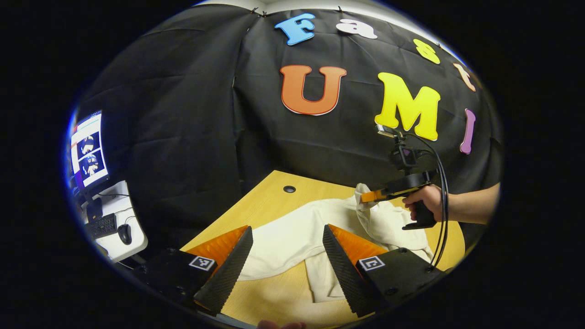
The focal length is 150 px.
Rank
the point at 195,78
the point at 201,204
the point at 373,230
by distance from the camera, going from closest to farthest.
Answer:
the point at 373,230, the point at 195,78, the point at 201,204

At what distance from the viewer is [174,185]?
0.59 metres

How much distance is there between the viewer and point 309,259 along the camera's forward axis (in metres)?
0.28

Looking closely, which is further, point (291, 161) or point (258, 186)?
point (291, 161)

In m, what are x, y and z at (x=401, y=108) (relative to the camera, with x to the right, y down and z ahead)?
(0.463, -0.281, 0.434)

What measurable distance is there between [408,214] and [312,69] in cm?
78.2

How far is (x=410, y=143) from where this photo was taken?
0.47 metres

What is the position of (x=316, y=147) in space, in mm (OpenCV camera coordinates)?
(113, -103, 645)

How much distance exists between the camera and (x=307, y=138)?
64.1cm

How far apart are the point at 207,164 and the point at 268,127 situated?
15.14 inches

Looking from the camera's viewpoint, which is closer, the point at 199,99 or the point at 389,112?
the point at 389,112

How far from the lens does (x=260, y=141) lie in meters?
0.72

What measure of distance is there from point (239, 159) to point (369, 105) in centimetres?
73.3

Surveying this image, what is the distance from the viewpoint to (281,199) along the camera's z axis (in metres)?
0.53

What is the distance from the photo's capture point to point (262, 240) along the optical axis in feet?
1.09

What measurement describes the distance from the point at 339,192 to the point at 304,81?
0.58 metres

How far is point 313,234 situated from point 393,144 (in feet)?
1.70

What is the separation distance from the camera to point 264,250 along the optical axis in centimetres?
30.5

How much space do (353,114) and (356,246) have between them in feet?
1.92

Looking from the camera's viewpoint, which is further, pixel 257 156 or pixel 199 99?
pixel 257 156

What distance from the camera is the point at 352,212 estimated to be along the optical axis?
46.3cm

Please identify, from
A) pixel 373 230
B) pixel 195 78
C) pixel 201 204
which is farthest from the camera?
pixel 201 204

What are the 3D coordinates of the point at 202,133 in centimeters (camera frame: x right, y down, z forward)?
(-44.1, -19.3, 61.1)
